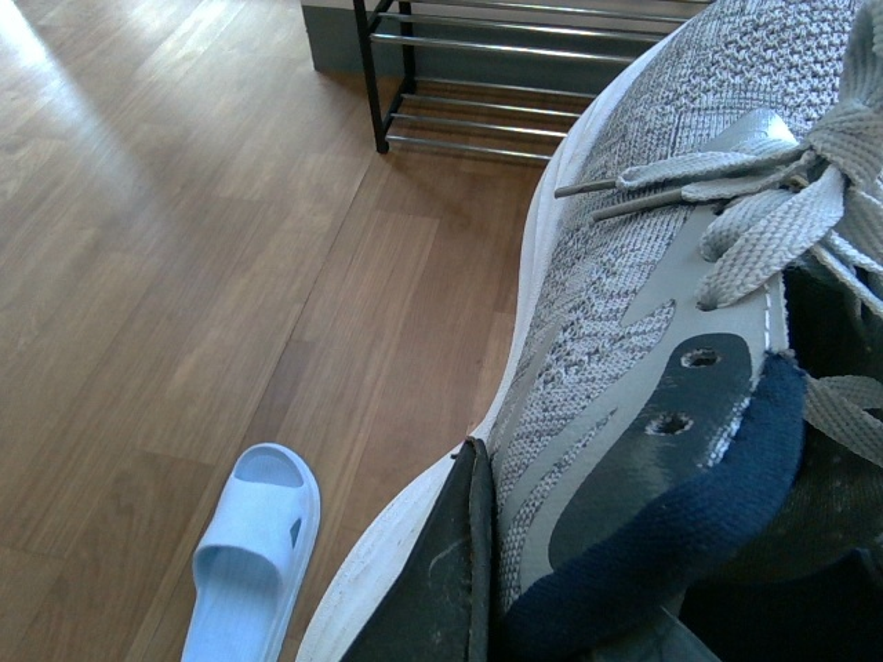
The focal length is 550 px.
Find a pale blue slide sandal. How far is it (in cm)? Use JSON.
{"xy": [255, 552], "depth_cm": 49.0}
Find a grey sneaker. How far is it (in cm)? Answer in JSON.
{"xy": [649, 317], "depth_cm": 8.5}
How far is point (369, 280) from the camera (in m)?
0.708
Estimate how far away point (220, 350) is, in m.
0.659
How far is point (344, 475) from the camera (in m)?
0.566
